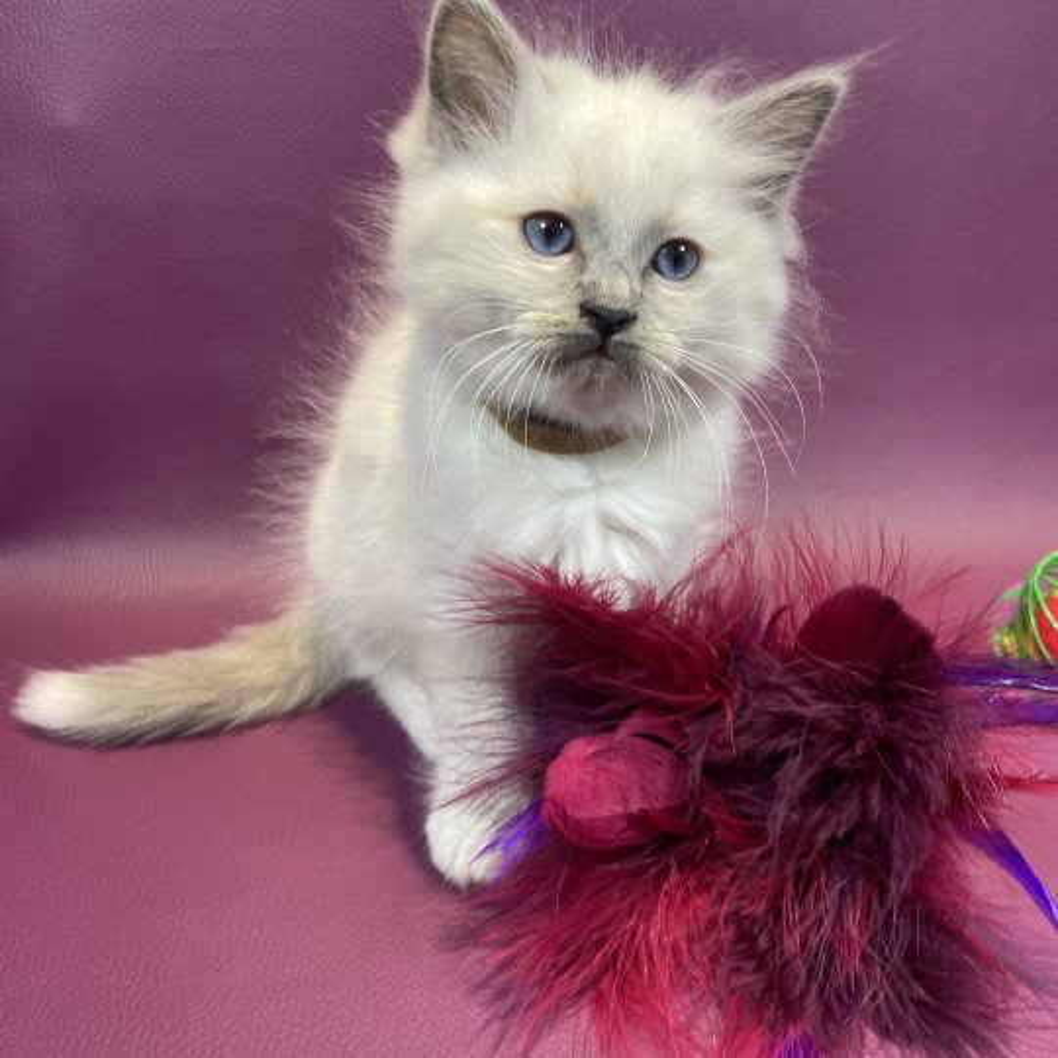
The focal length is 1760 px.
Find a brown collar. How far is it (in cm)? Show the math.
Location: (553, 433)
Edges: (486, 406), (620, 443)
Apparent span = √((620 - 486)² + (443 - 406)²) = 139 px
Actual span ≈ 3.0 cm
Depth = focal length · actual span / apparent span = 1760 · 3.0 / 139 = 38.0 cm
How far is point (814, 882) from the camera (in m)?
0.343
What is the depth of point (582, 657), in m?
0.368
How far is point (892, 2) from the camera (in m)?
0.486
